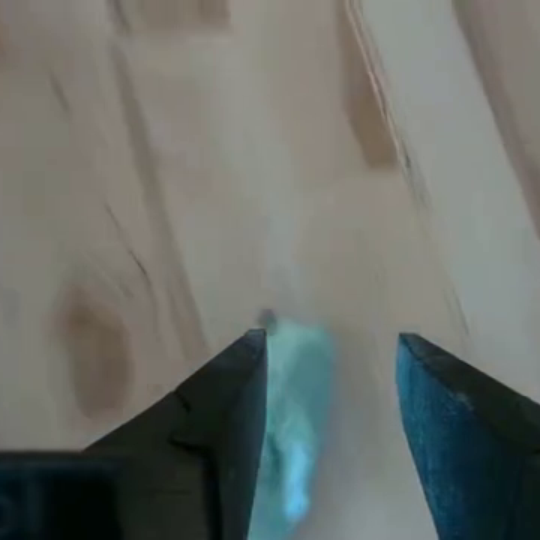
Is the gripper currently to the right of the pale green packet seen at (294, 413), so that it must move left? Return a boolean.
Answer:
true
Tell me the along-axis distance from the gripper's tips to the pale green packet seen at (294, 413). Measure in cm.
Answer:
1.5 cm
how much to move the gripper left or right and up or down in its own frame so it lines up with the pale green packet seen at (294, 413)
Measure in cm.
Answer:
left: 1.0 cm; down: 2.5 cm
